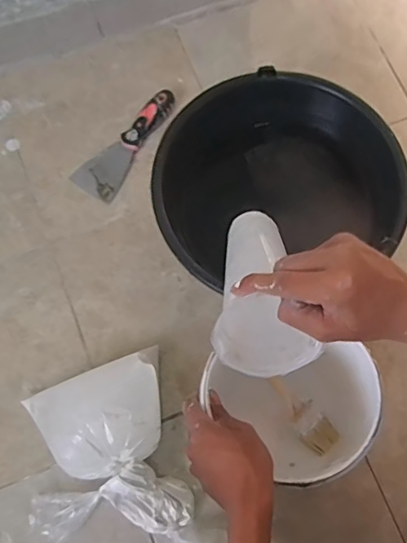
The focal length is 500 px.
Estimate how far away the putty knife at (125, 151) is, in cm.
74.1
